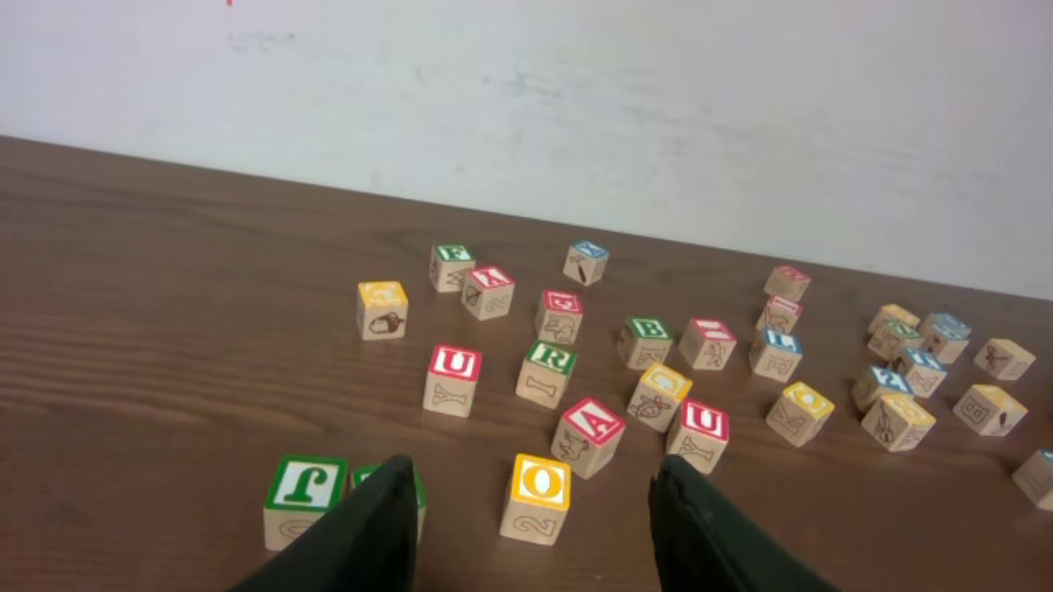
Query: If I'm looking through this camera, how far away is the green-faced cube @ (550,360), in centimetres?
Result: About 35.3 centimetres
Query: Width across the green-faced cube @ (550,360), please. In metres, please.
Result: About 0.032 metres
